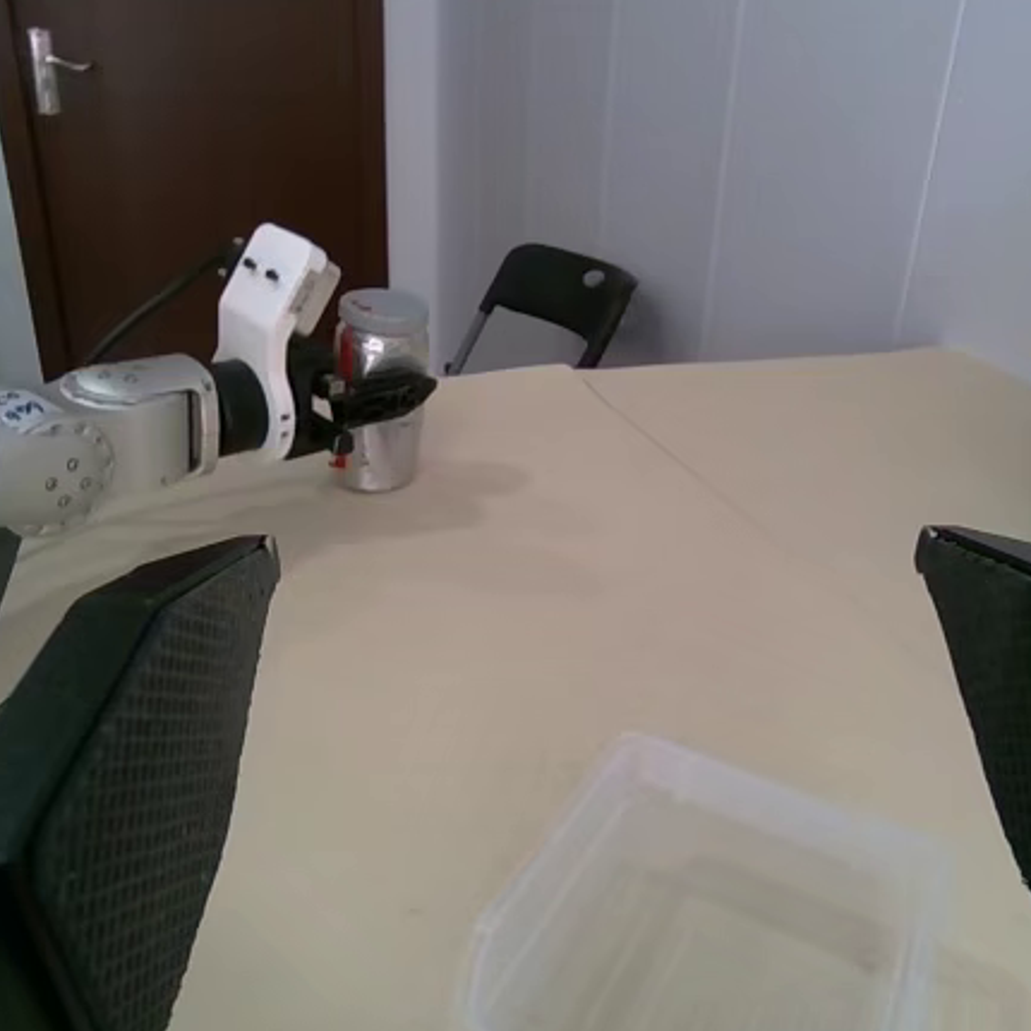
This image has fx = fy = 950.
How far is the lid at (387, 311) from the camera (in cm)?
54.1
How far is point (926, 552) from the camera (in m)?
0.103
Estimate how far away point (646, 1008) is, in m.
0.260
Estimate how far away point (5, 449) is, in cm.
36.6
